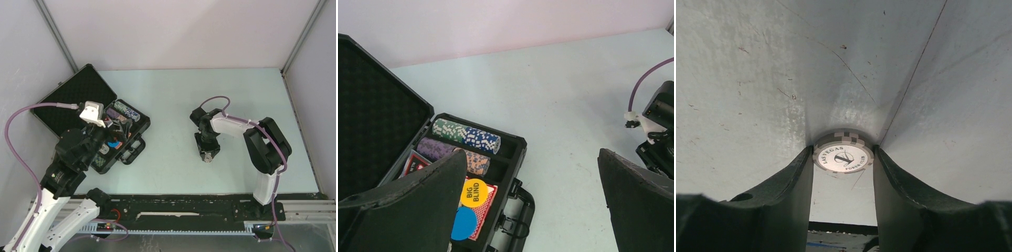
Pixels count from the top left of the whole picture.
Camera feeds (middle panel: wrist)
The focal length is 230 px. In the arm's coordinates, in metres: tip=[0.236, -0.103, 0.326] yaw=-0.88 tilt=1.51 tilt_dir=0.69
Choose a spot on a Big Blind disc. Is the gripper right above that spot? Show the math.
Big Blind disc: pixel (474, 193)
Where the gripper would land: (520, 238)
Gap right in the picture ≈ -0.083 m
Gap up in the picture ≈ 0.062 m
Picture right, in the arm's axes = (cos(yaw), sin(yaw)) = (cos(-0.88), sin(-0.88)) = (0.637, -0.771)
Picture up, in the arm's axes = (-sin(yaw), cos(yaw)) = (0.771, 0.637)
Move = gap right × picture right + gap up × picture up = -0.083 × (0.637, -0.771) + 0.062 × (0.771, 0.637) = (-0.005, 0.103) m
New position = tip + move = (0.236, -0.103) + (-0.005, 0.103) = (0.231, 0.000) m
Distance to move = √((-0.005)² + 0.103²) = 0.103 m
Lined up (within 0.02 m)? 0.103 ≥ 0.02, so no
